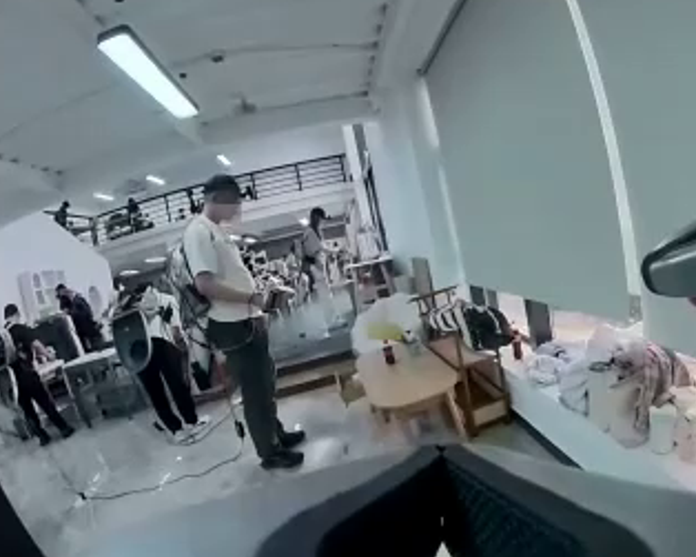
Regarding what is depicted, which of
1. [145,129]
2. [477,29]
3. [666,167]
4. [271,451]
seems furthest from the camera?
[145,129]

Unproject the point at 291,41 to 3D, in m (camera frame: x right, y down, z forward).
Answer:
(-0.519, -1.834, 2.360)

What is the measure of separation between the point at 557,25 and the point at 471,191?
1303mm

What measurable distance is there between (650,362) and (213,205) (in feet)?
7.461

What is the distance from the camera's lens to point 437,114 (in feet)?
8.069

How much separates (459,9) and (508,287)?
1.827 meters

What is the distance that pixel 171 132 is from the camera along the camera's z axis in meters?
3.467

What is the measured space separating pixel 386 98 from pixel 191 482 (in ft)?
11.911

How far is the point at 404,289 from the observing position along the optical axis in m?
3.920

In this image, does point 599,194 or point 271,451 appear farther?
point 271,451

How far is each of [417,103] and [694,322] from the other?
258.0cm

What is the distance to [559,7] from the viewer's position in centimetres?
92.7

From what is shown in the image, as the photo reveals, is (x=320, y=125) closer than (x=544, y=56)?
No

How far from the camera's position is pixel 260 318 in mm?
2000

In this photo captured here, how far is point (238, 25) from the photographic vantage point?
2045 mm

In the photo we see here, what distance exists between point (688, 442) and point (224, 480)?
98.99 inches

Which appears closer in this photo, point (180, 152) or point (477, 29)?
point (477, 29)

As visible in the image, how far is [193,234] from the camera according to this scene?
192.5 cm

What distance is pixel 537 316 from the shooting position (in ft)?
5.928

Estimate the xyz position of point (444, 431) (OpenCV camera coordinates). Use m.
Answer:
(0.593, 1.008, 1.998)

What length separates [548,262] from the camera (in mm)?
1455

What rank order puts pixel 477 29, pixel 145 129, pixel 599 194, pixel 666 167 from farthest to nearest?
1. pixel 145 129
2. pixel 477 29
3. pixel 599 194
4. pixel 666 167

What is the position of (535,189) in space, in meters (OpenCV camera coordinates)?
(0.902, -0.449, 1.438)
